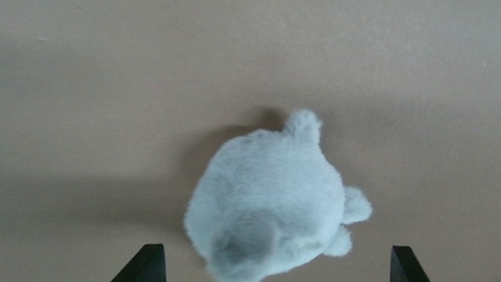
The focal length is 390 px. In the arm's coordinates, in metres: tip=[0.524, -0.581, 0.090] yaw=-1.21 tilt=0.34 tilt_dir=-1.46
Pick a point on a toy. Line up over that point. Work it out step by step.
Toy: pixel (269, 208)
Spot straight below the gripper: (265, 244)
Error right in the image ≈ 0.005 m
Error up in the image ≈ 0.014 m
Image right, in the arm's axes = (cos(yaw), sin(yaw)) = (cos(-1.21), sin(-1.21)) = (0.353, -0.936)
Image up, in the arm's axes = (-sin(yaw), cos(yaw)) = (0.936, 0.353)
Move = error right * image right + error up * image up = 0.005 * (0.353, -0.936) + 0.014 * (0.936, 0.353) = (0.015, 0.000) m
Goal = tip + move = (0.524, -0.581) + (0.015, 0.000) = (0.539, -0.581) m
Distance to move = sqrt(0.015^2 + 0.000^2) = 0.015 m
Already lined up (within 0.02 m)? 0.015 < 0.02, so yes
